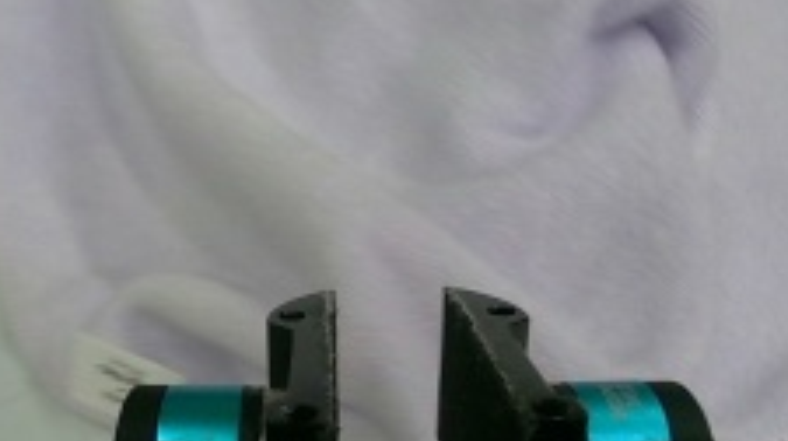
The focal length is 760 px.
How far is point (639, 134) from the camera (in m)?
0.211
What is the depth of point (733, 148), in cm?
22.9
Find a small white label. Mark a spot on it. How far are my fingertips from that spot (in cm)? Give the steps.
Where the fingertips would meet: pixel (370, 372), depth ≈ 11.2 cm
Small white label: pixel (106, 372), depth ≈ 19.2 cm
Ahead = object depth - fingertip depth = 19.2 - 11.2 = 8.0 cm
Right of the fingertips ≈ -6.0 cm
Down from the fingertips ≈ 0.5 cm
Straight-line distance = sqrt(ahead^2 + right^2 + down^2) = sqrt(8.0^2 + (-6.0)^2 + 0.5^2) = 10.0 cm
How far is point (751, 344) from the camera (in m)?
0.195
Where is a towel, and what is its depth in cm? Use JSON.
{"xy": [674, 124], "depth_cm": 21.7}
